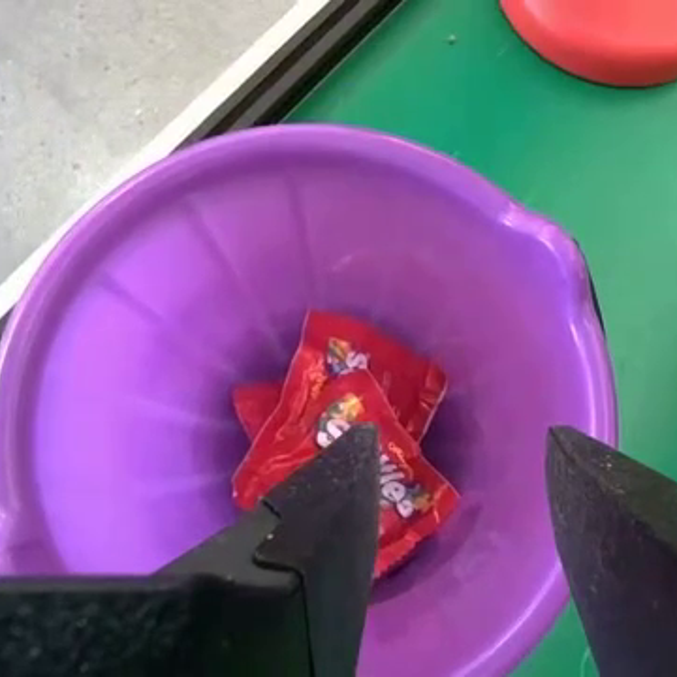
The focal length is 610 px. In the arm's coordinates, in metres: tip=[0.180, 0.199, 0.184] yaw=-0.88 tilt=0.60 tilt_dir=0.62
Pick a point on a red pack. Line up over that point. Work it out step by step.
Red pack: pixel (418, 499)
Going straight down, the gripper lands at: (422, 478)
Error right in the image ≈ -0.001 m
Error up in the image ≈ -0.008 m
Image right, in the arm's axes = (cos(yaw), sin(yaw)) = (cos(-0.88), sin(-0.88)) = (0.637, -0.771)
Image up, in the arm's axes = (-sin(yaw), cos(yaw)) = (0.771, 0.637)
Move = error right * image right + error up * image up = -0.001 * (0.637, -0.771) + (-0.008) * (0.771, 0.637) = (-0.007, -0.004) m
Target = tip + move = (0.180, 0.199) + (-0.007, -0.004) = (0.173, 0.195) m
Distance to move = sqrt((-0.007)^2 + (-0.004)^2) = 0.008 m
Lined up already (within 0.02 m)? 0.008 < 0.02, so yes
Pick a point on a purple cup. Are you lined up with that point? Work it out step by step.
Purple cup: pixel (288, 219)
Going straight down, the gripper lands at: (422, 478)
Error right in the image ≈ -0.048 m
Error up in the image ≈ 0.084 m
Image right, in the arm's axes = (cos(yaw), sin(yaw)) = (cos(-0.88), sin(-0.88)) = (0.637, -0.771)
Image up, in the arm's axes = (-sin(yaw), cos(yaw)) = (0.771, 0.637)
Move = error right * image right + error up * image up = -0.048 * (0.637, -0.771) + 0.084 * (0.771, 0.637) = (0.034, 0.091) m
Target = tip + move = (0.180, 0.199) + (0.034, 0.091) = (0.214, 0.290) m
Distance to move = sqrt(0.034^2 + 0.091^2) = 0.097 m
Lined up (within 0.02 m)? 0.097 >= 0.02, so no
